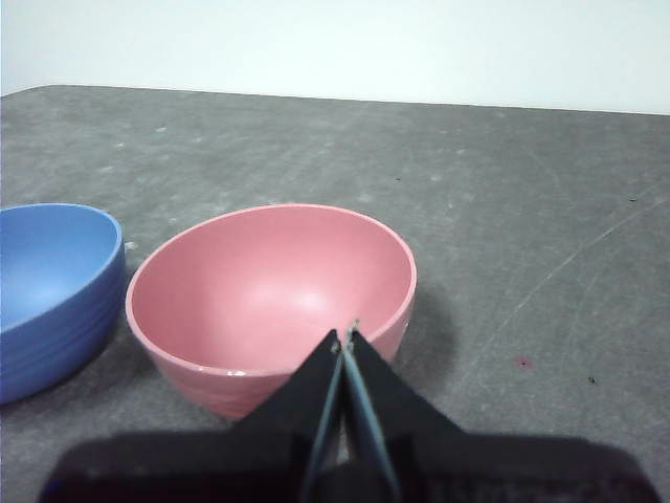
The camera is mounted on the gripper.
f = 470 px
1. Please identify which of the spot at (172,166) and the spot at (384,220) is nearest the camera.
It looks like the spot at (384,220) is nearer.
2. The spot at (191,16): less than 100 cm from camera? (yes/no)
yes
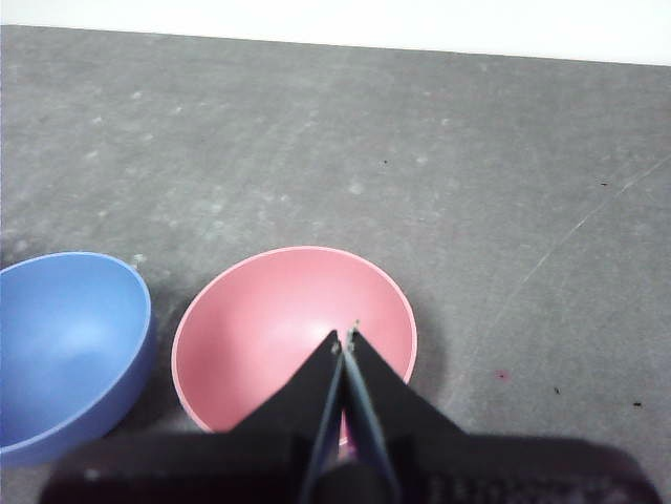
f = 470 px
3. Please identify which of the spot at (182,205) and the spot at (445,46) is nearest the camera.
It looks like the spot at (182,205) is nearer.
4. The spot at (305,440): less than 3 cm from camera? (yes/no)
no
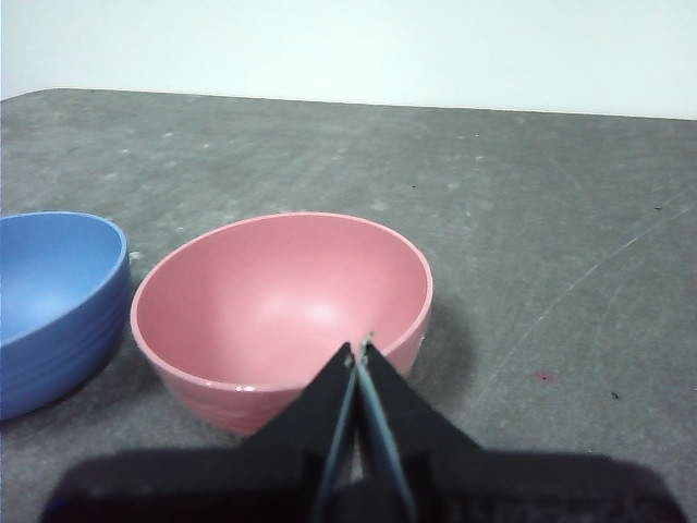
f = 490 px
5. Please identify which of the spot at (653,256) and the spot at (598,47) is nearest the camera.
It looks like the spot at (653,256) is nearer.
6. The spot at (456,236): less than 30 cm from camera? (yes/no)
no
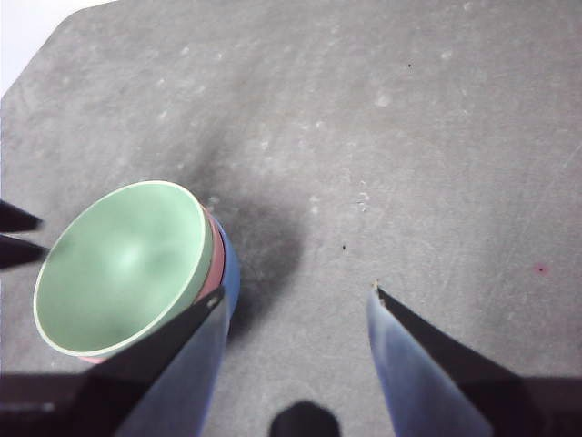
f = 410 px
7. Please identify which of the spot at (533,279) and the spot at (313,205) is nearest the camera.
It looks like the spot at (533,279) is nearer.
8. The spot at (343,76): less than 100 cm from camera? (yes/no)
yes
